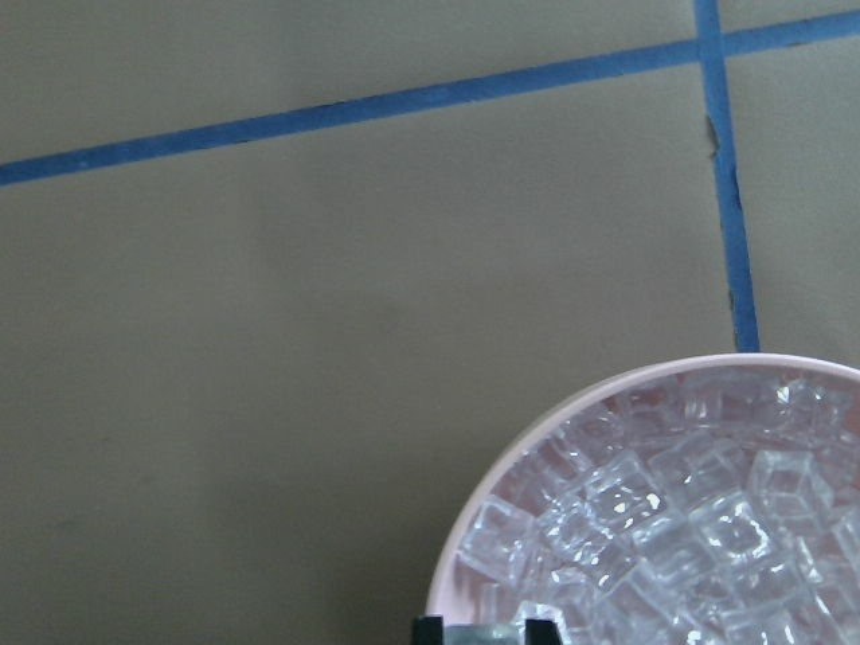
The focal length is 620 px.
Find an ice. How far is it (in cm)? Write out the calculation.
Position in the image: (793, 493)
Edge pixels: (750, 491), (832, 494)
Size in the image = √((832 − 750)² + (494 − 491)²) = 82 px
Actual size ≈ 2.9 cm
Depth = focal length × actual size ÷ size in the image = 620 × 2.9 ÷ 82 = 21.9 cm
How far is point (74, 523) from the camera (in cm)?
31.1
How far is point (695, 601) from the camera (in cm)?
23.9
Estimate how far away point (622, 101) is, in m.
0.278
